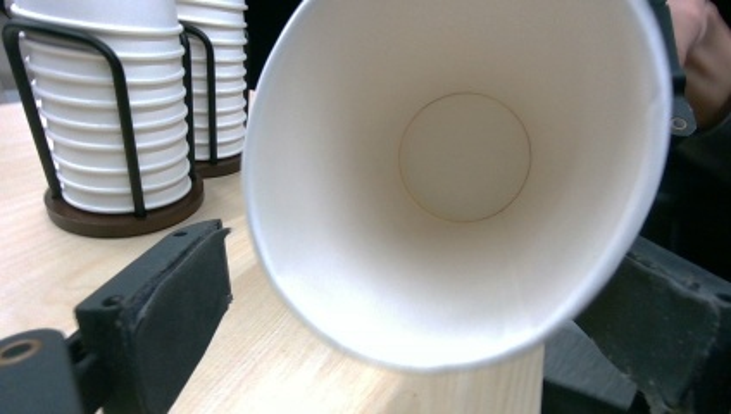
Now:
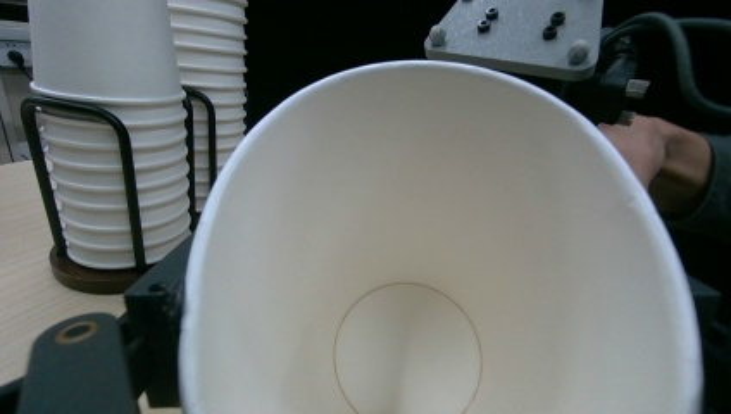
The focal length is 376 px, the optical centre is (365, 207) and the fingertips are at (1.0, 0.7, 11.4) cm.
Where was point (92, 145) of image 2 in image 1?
[83, 78]
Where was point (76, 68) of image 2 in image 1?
out of view
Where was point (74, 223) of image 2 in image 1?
[68, 163]
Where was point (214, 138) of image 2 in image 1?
[213, 81]
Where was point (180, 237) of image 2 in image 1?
[180, 182]
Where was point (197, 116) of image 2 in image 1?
[195, 56]
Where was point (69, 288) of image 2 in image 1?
[66, 231]
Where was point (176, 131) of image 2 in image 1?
[174, 68]
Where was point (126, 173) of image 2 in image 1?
[121, 110]
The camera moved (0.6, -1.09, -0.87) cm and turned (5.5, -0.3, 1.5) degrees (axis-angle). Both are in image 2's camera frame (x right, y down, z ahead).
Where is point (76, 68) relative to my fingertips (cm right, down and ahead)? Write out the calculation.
Match in image 1: out of view, so can't triangulate
Depth by eye ≈ 21.7 cm
Right of the camera ≈ -16.9 cm
Down from the camera ≈ -8.2 cm
From the fingertips = (right, down, depth) − fingertips = (-16.9, -8.2, 21.7) − (1.0, 0.7, 11.4) = (-17.9, -8.9, 10.3) cm
Would closing now pinch that exact spot? no
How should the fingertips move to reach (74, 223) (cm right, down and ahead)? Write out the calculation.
Match in image 1: (68, 163)
Lens distortion: small
Corrected for the turn = (68, 163) rotated by (-5.5, 0.3, -1.5) degrees = (72, 207)
Disparity in y = 207 − 223 = -16 px
Pixels from centre = 207 − 207 = 0 px
Depth = (focal length × move down − pixels from centre × move ahead) ÷ disparity = (376 × (-1.09) − 0 × (-0.87)) ÷ (-16) = (-409.84 − 0) ÷ (-16) = -409.84 ÷ (-16) = 25.6 cm
Right of the camera ≈ -20.0 cm
Down from the camera ≈ 1.1 cm
From the fingertips = (right, down, depth) − fingertips = (-20.0, 1.1, 25.6) − (1.0, 0.7, 11.4) = (-21.0, 0.4, 14.2) cm
Would closing now pinch that exact spot? no
